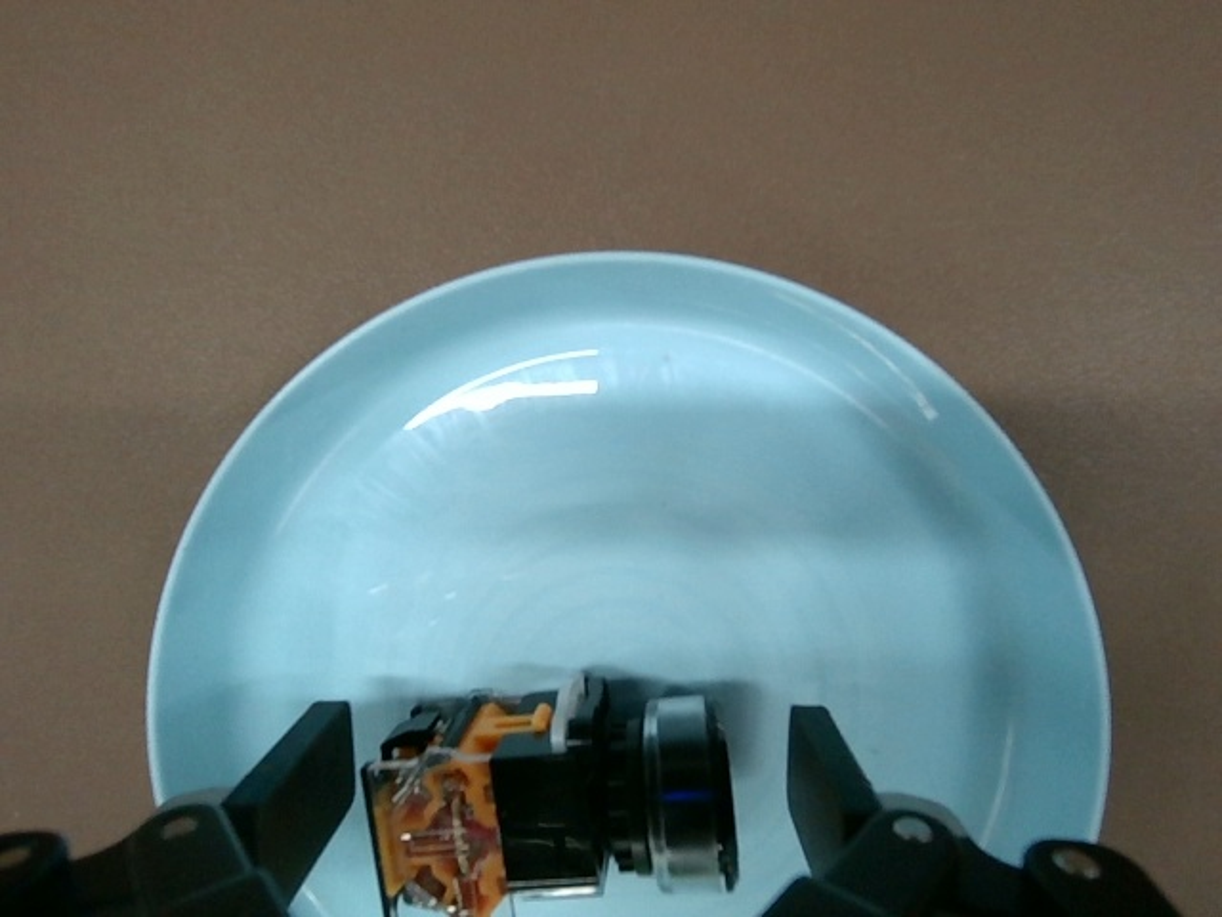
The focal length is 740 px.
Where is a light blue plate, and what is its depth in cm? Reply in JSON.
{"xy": [673, 469], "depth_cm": 15.3}
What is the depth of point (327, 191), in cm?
15.7
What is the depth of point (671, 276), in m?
0.14
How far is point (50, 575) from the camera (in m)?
0.17
